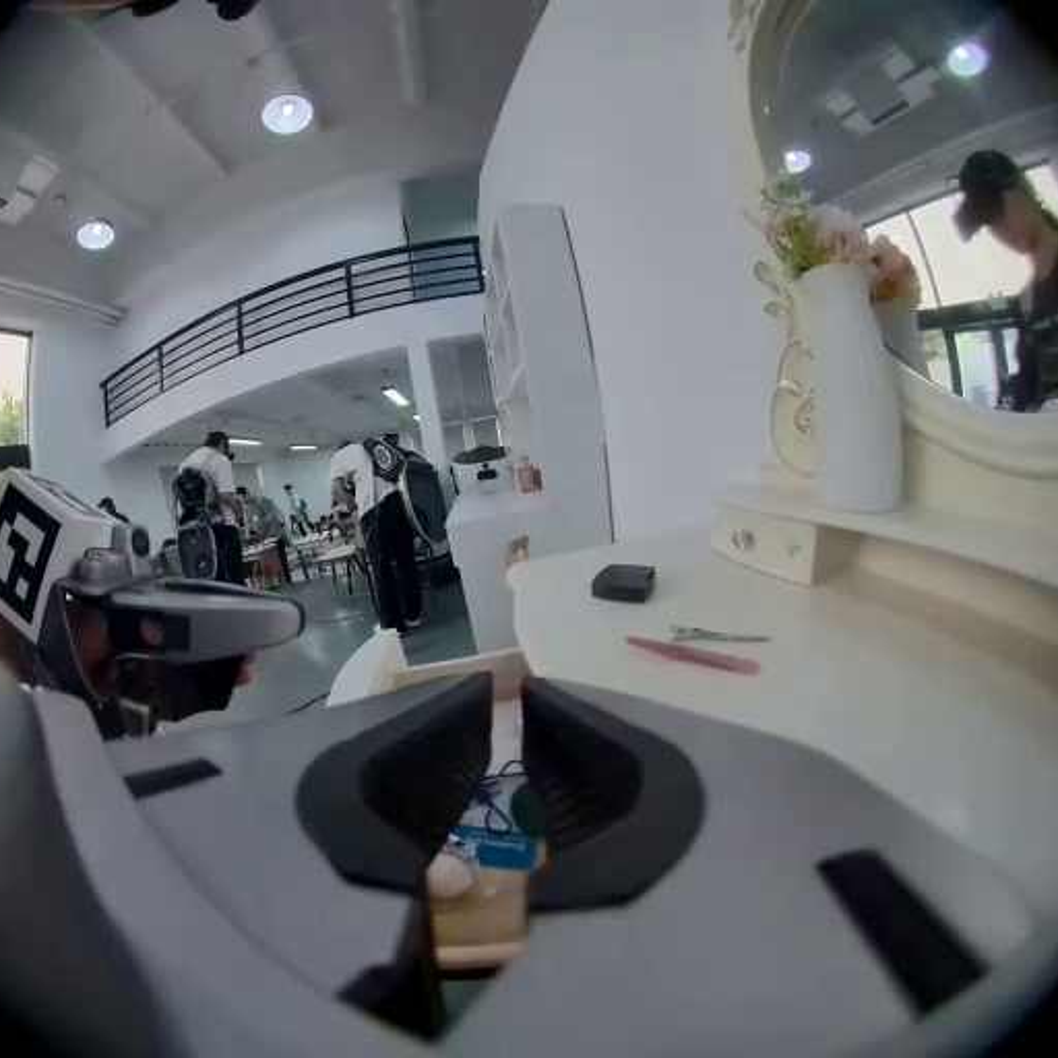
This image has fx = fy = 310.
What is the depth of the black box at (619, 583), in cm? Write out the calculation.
Physical size ≈ 7.1 cm
Edge pixels: (592, 583), (654, 583)
Apparent size = 654 - 592 = 62 px
Distance from the camera = focal length · physical size / apparent size = 310 · 7.1 / 62 = 35.5 cm
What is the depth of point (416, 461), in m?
1.68
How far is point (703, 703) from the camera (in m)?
0.18
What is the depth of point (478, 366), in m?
3.52
